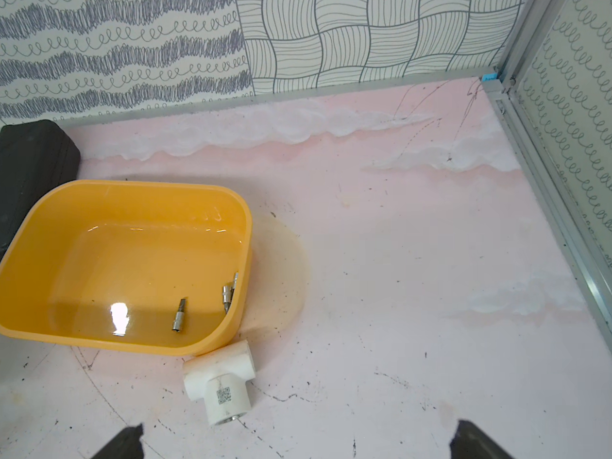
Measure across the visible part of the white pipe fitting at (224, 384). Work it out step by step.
True size ≈ 6.0 cm
Endpoints: (189, 397), (255, 374)
Apparent size = sqrt((255 - 189)^2 + (397 - 374)^2) = 70 px
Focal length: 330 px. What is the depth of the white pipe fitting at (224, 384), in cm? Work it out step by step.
Depth = focal length * true size / apparent size = 330 * 6.0 / 70 = 28.3 cm
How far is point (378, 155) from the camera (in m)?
0.426
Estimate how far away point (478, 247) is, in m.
0.357
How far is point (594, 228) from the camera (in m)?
0.399
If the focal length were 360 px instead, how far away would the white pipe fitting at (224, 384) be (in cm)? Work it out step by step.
Depth = focal length * true size / apparent size = 360 * 6.0 / 70 = 30.9 cm
